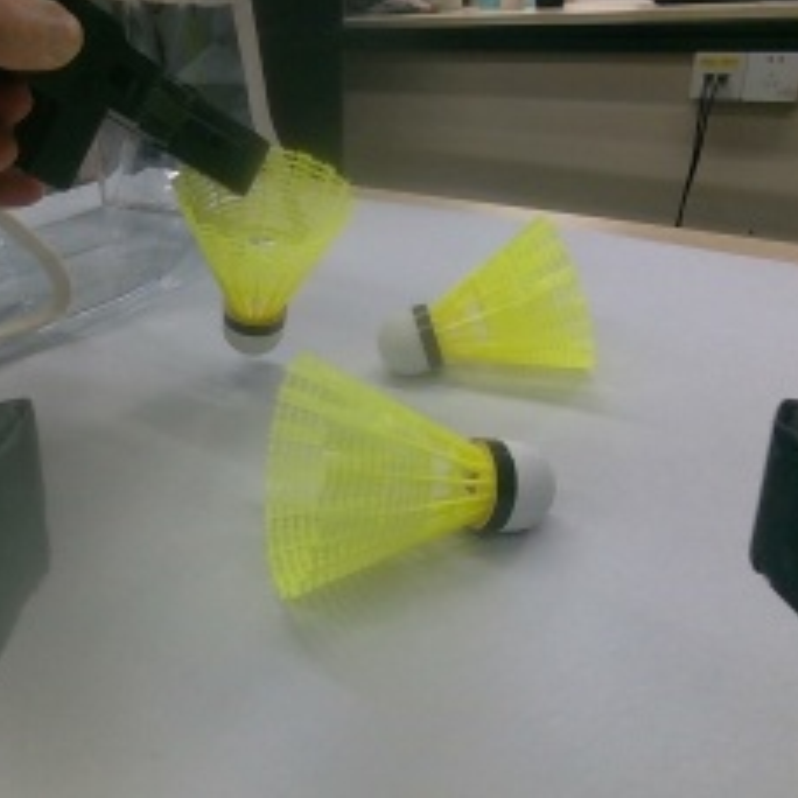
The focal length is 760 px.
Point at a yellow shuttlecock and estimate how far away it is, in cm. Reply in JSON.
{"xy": [264, 253], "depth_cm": 28.7}
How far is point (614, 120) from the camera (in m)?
1.51
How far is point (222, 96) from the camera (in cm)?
42.1
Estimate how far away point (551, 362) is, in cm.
29.5
